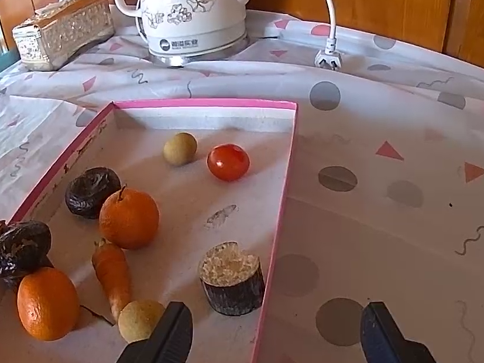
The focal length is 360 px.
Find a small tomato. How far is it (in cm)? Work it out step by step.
Position in the image: (228, 162)
Opposite edges: (206, 163), (250, 163)
Size in pixels = 250 - 206 = 44 px
Real size ≈ 3.2 cm
Depth = focal length · real size / size in pixels = 360 · 3.2 / 44 = 26.2 cm
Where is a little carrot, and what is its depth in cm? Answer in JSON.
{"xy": [112, 278], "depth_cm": 19.3}
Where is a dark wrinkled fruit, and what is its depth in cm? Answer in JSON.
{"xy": [14, 249], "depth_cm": 15.5}
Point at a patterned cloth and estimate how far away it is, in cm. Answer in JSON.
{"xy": [459, 184], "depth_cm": 28.1}
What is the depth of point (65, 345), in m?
0.17
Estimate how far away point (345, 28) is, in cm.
46.1
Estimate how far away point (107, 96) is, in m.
0.39
